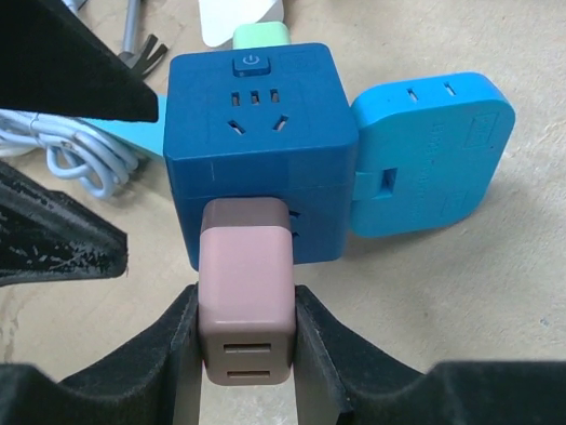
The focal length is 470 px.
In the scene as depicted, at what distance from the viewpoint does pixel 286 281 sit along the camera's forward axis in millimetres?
124

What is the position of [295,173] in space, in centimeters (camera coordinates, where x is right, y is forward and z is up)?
(0.3, 14.2, 1.2)

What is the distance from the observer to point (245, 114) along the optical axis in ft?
0.480

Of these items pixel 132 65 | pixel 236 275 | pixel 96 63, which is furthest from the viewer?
pixel 132 65

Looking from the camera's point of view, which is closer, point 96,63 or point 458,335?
point 96,63

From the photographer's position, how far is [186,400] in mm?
89

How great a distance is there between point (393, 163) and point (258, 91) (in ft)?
0.170

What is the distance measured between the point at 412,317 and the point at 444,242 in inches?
1.35

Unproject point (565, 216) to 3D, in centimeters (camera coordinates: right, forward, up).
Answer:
(10.7, 18.3, -0.2)

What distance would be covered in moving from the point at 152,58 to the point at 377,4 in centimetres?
16.9

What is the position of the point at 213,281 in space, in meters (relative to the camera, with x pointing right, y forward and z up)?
(-0.019, 0.123, -0.018)

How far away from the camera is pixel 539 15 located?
214 mm

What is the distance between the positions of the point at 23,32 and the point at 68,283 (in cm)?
21.1

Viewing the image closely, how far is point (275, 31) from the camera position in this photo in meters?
0.202

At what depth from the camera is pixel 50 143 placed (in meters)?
0.309

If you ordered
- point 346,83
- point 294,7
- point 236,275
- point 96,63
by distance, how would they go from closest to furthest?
point 236,275 < point 96,63 < point 346,83 < point 294,7

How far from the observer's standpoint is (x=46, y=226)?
0.357 feet

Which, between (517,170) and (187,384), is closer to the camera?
(187,384)

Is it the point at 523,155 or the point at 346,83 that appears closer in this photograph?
the point at 523,155

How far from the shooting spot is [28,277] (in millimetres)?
118

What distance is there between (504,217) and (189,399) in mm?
152

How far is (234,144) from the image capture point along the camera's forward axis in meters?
0.137

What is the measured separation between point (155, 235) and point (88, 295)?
0.066 meters
